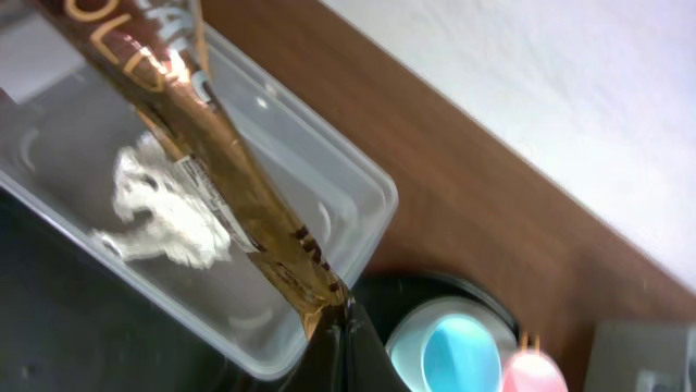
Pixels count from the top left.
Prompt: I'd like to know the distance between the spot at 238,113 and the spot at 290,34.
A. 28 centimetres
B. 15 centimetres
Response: B

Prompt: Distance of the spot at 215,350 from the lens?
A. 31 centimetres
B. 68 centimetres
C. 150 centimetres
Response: A

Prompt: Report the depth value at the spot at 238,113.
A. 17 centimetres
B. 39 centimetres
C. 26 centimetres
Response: B

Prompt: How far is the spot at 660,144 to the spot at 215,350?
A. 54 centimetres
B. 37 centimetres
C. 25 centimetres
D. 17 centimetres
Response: A

